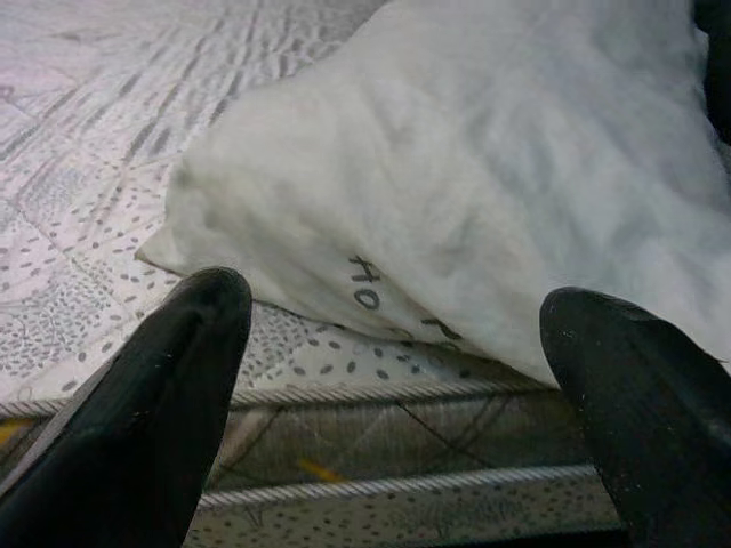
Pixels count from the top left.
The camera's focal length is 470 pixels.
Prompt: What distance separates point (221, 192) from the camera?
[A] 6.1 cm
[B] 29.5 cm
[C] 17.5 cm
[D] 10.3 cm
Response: B

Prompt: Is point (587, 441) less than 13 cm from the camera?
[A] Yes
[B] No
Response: A

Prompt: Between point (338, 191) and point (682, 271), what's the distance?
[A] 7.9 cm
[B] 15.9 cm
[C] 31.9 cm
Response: B

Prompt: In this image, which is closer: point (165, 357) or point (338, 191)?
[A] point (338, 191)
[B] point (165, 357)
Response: B

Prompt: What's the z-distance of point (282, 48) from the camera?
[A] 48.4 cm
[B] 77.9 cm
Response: B

